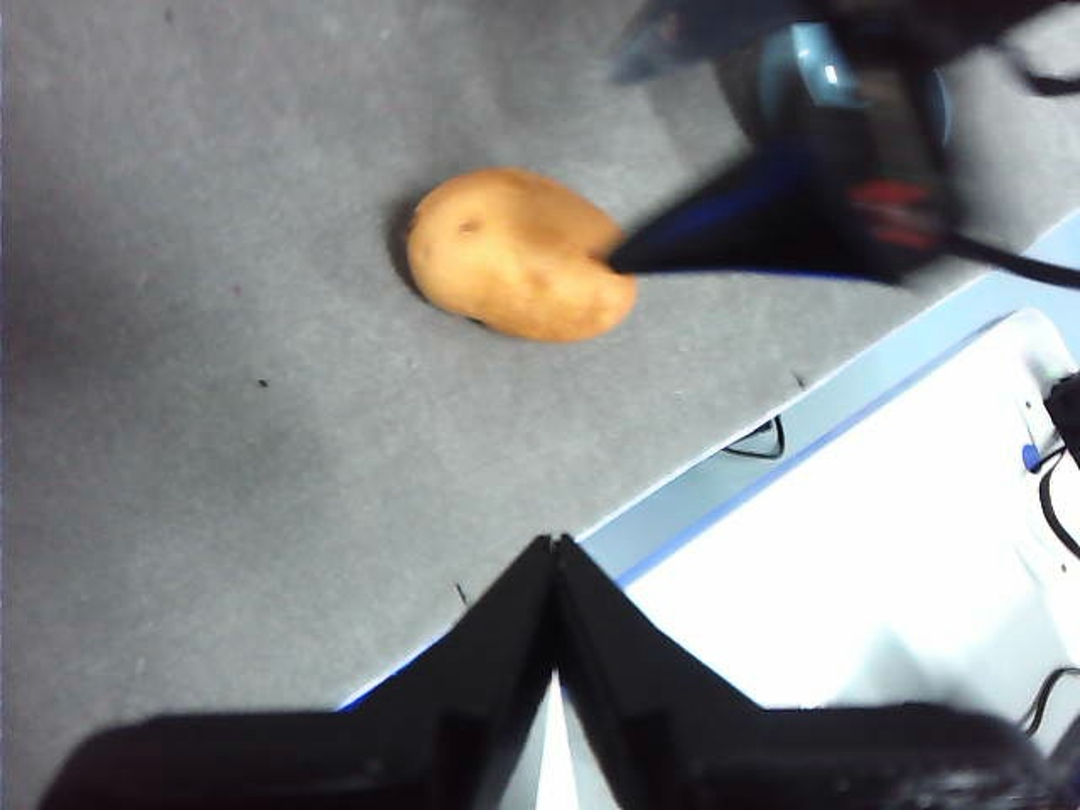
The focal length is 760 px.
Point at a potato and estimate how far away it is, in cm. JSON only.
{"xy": [508, 248], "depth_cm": 28.0}
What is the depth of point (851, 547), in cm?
39.8
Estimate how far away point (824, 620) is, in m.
0.38
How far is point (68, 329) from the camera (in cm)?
25.2
